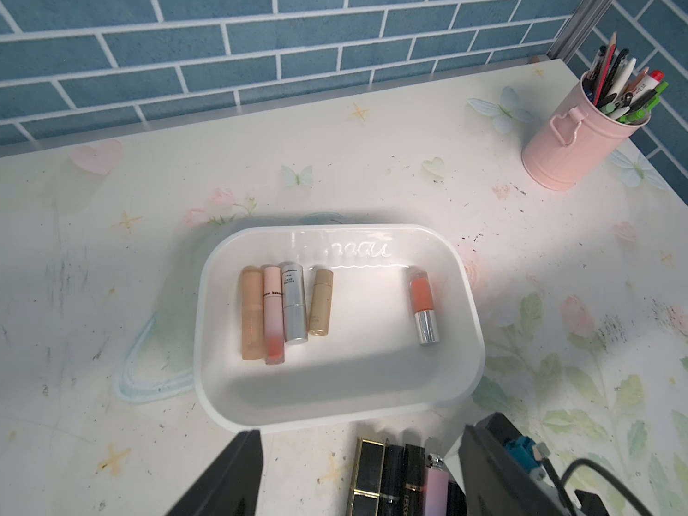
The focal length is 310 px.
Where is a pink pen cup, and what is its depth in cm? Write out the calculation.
Position in the image: (580, 136)
Opposite edges: (552, 116), (604, 158)
Size in pixels = sqrt((604 - 552)**2 + (158 - 116)**2) = 67 px
True size ~ 8.5 cm
Distance from the camera = focal length * true size / size in pixels = 310 * 8.5 / 67 = 39.3 cm
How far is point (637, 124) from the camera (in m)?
0.38
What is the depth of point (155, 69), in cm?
37.2
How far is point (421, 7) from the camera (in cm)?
44.4
